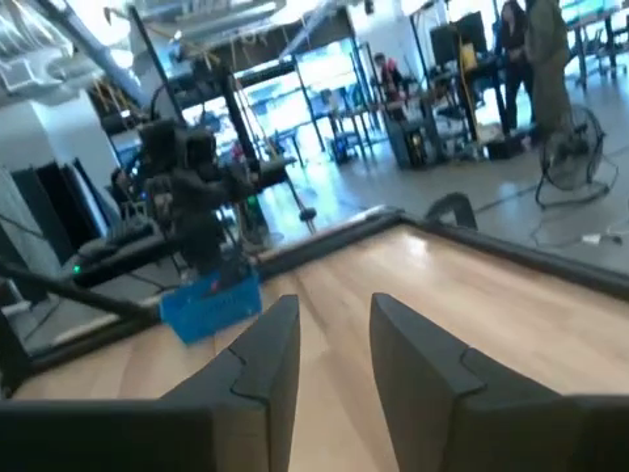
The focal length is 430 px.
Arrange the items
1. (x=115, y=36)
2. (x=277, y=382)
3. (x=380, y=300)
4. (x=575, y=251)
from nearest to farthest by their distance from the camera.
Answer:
(x=277, y=382)
(x=380, y=300)
(x=575, y=251)
(x=115, y=36)

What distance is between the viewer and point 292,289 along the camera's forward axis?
2.274 feet

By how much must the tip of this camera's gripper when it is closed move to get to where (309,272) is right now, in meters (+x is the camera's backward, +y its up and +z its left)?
(-0.632, -0.044, 0.015)

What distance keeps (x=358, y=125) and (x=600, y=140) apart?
2.891m

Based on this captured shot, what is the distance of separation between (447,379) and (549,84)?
4.222 m

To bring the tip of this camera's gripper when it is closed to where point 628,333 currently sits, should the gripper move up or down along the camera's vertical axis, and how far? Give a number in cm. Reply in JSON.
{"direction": "down", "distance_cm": 6.3}

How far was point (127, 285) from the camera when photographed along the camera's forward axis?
1196mm

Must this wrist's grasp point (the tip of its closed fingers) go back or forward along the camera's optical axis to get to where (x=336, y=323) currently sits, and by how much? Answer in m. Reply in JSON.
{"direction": "forward", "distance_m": 0.429}

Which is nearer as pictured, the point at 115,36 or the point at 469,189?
the point at 469,189

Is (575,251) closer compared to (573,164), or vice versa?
(575,251)

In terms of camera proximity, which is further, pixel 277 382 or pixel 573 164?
pixel 573 164

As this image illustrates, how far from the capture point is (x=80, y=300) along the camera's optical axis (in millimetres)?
694

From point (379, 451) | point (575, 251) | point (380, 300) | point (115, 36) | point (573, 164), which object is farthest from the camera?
point (115, 36)

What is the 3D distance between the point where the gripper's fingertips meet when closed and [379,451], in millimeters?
265

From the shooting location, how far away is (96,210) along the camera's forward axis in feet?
16.247

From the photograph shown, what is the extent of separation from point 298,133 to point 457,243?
4.727 m

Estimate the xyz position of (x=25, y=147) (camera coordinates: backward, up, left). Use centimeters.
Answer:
(-466.7, 100.5, 328.4)

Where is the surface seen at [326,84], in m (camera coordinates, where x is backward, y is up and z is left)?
(-5.165, 1.830, -0.145)

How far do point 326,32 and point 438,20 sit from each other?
1.276 metres

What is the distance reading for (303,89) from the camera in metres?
5.090

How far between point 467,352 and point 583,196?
3297 millimetres

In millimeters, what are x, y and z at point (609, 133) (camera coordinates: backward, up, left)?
(-3731, 882, -2532)

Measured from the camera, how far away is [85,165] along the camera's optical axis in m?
4.910

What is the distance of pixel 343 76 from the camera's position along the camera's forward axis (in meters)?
5.180

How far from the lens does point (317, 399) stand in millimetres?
409

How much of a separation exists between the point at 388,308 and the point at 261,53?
5420 mm

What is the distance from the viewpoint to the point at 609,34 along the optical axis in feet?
13.849
